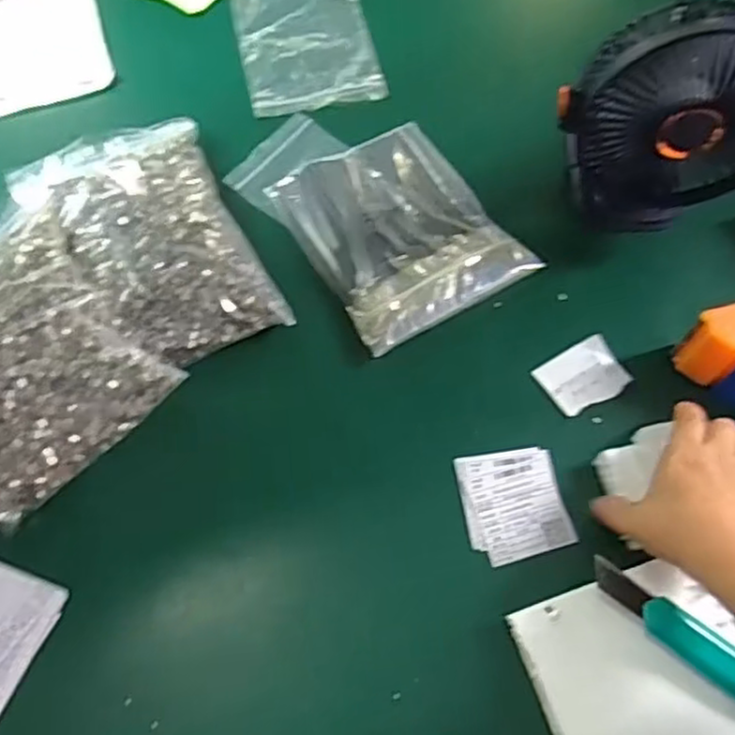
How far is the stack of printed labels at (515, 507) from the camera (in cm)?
47.2
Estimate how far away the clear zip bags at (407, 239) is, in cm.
56.3
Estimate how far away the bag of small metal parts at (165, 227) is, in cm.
54.2
